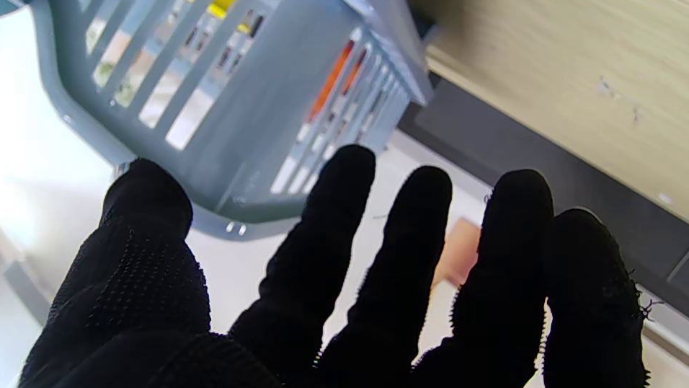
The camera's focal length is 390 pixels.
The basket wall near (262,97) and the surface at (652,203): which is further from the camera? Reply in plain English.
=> Measured from the camera, the farther of the basket wall near (262,97) and the surface at (652,203) is the surface at (652,203).
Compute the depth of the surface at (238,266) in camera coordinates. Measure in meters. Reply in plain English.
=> The range from the camera to the surface at (238,266) is 0.667 meters.
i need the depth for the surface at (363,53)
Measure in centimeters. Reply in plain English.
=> From where the picture was taken, the surface at (363,53) is about 23.4 centimeters away.
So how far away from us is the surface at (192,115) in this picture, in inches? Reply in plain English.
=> The z-distance from the camera to the surface at (192,115) is 7.5 inches.
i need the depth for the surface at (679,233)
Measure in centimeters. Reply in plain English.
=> The surface at (679,233) sits 47.8 centimeters from the camera.
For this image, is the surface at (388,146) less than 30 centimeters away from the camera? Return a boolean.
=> False
